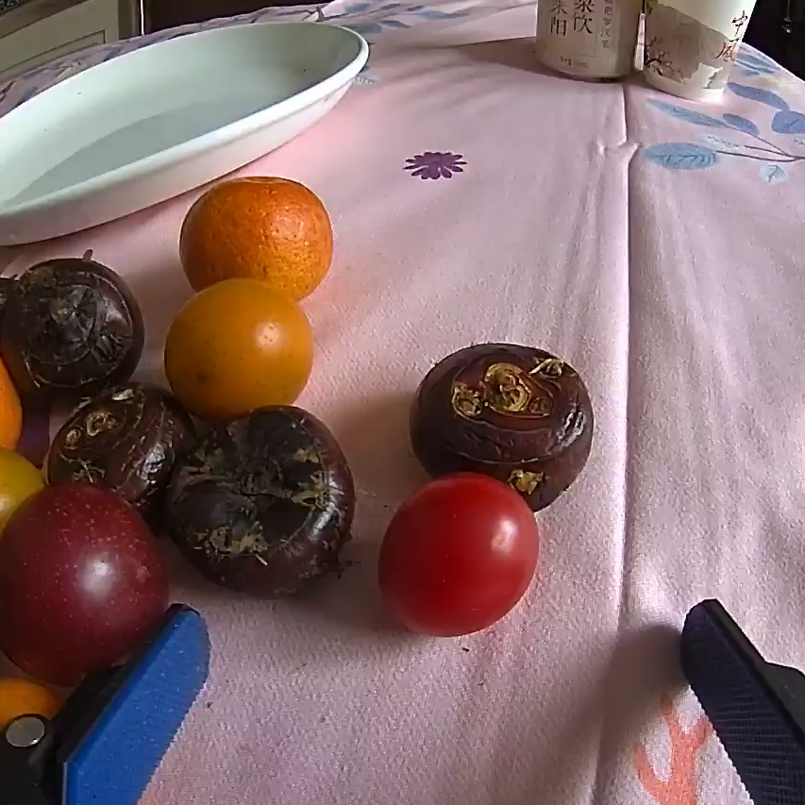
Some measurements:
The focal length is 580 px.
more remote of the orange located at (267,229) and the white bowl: the white bowl
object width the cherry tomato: 27 mm
